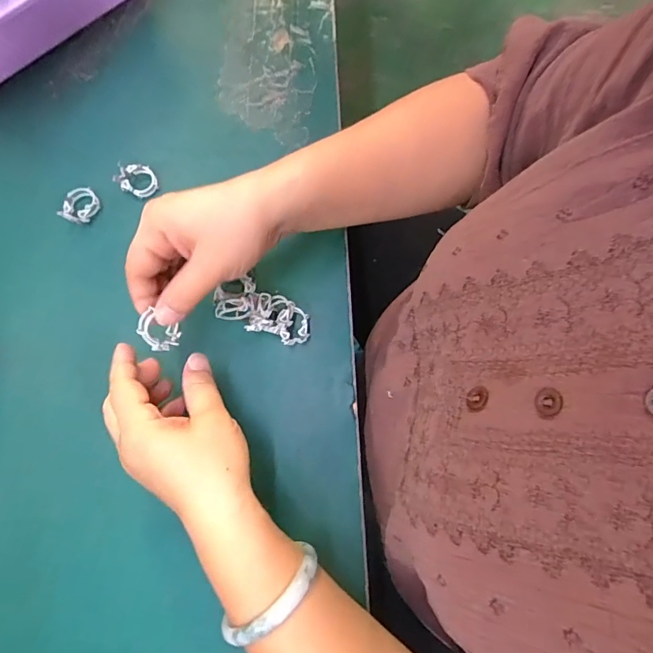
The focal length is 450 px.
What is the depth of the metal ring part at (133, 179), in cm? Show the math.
Edge pixels: (113, 180), (157, 180)
Physical size: about 3.8 cm
Size in pixels = 157 - 113 = 44 px
Depth = focal length * physical size / size in pixels = 450 * 3.8 / 44 = 38.9 cm
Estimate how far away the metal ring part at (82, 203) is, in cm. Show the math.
Edge pixels: (90, 188), (72, 222)
Physical size: about 3.3 cm
Size in pixels = sqrt((90 - 72)^2 + (222 - 188)^2) = 38 px
Depth = focal length * physical size / size in pixels = 450 * 3.3 / 38 = 39.1 cm
